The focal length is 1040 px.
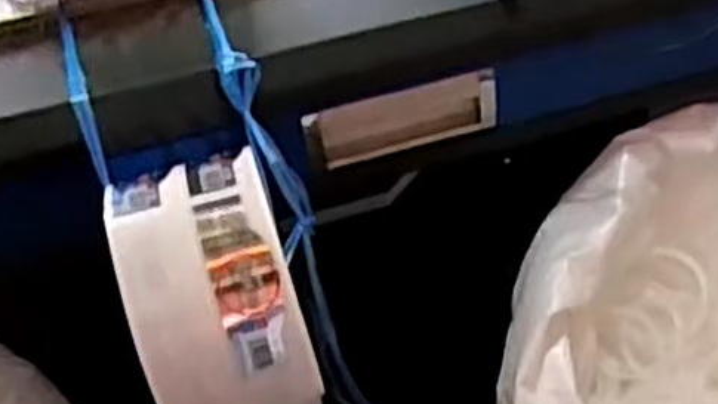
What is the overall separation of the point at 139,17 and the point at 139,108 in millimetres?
62

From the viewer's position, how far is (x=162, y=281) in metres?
0.47

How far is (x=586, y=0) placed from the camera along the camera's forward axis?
0.54 meters

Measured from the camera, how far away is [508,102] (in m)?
0.58

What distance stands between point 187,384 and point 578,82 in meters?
0.27

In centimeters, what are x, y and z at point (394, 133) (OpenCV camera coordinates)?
(2.0, -3.7, 57.6)

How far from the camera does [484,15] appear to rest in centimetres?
54.6

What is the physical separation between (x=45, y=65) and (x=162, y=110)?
61 mm

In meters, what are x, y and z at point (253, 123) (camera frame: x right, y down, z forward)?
(-0.052, -0.039, 0.527)

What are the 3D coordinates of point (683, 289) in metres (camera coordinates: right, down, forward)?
(0.198, 0.053, 0.622)

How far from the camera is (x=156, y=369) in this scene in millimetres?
466

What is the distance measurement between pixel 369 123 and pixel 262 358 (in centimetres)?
15.2

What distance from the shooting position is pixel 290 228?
55.0cm

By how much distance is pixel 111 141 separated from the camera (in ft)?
1.73

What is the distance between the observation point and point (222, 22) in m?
0.55

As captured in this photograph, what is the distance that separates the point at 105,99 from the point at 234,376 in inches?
6.04

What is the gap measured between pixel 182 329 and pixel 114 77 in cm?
14.2

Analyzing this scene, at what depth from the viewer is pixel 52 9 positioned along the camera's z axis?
0.57 m
